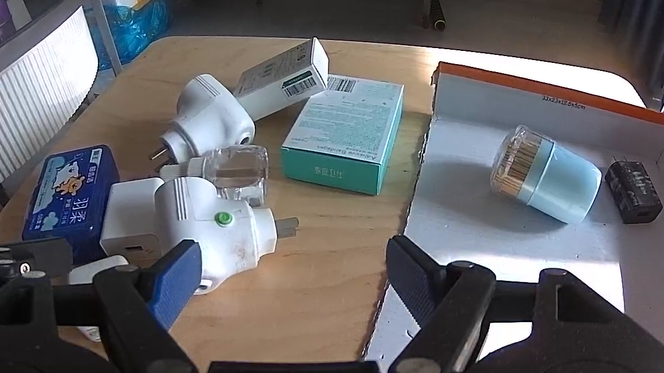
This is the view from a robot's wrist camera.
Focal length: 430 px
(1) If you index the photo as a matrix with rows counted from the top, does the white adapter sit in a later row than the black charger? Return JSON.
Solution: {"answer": "no"}
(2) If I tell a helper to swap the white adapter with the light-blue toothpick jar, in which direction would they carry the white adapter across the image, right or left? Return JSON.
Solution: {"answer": "right"}
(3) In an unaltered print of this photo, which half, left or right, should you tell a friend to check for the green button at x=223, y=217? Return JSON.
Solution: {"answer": "left"}
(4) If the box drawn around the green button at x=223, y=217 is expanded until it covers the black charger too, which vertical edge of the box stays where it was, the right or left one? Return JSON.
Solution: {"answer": "left"}
